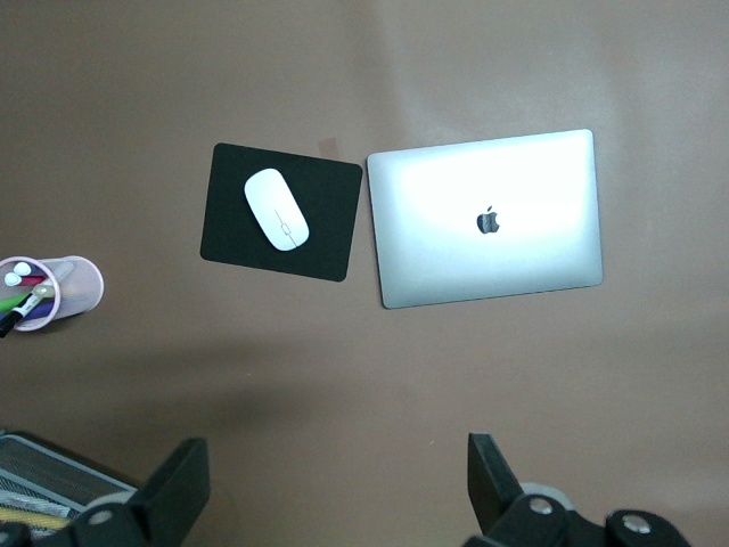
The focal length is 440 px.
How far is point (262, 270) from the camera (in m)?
0.614
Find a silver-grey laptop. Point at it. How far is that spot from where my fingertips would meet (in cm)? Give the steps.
Where the fingertips would meet: pixel (340, 445), depth ≈ 16.4 cm
Silver-grey laptop: pixel (484, 219), depth ≈ 59.6 cm
Ahead = object depth - fingertip depth = 59.6 - 16.4 = 43.2 cm
Right of the fingertips ≈ 16.8 cm
Down from the fingertips ≈ -14.2 cm
Total distance = √(ahead² + right² + down²) = √(43.2² + 16.8² + (-14.2)²) = 48.5 cm
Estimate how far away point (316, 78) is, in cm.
59.1
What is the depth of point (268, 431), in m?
0.634
